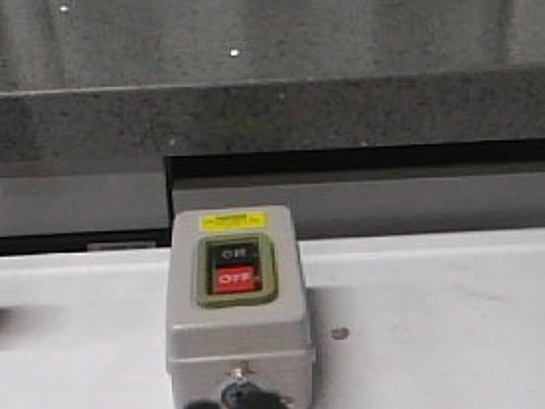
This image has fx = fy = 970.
In this image, the depth of the grey switch box is roughly 376 mm.
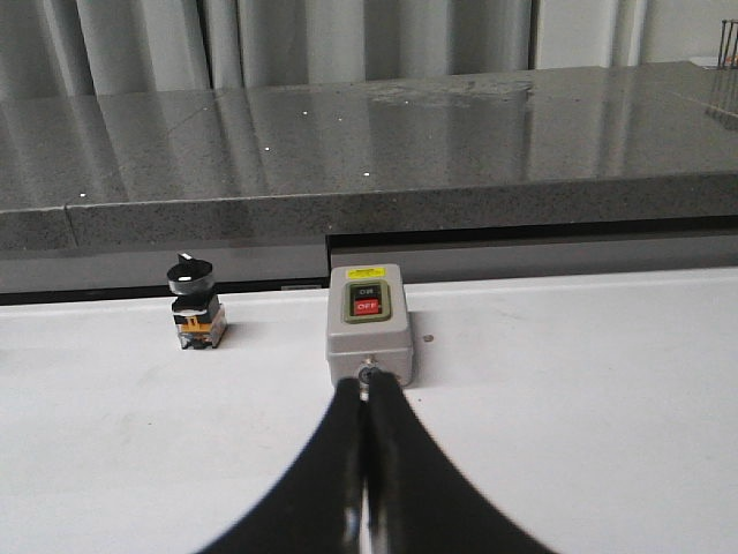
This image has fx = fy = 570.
In this image, the depth of the grey switch box is roughly 376 mm.
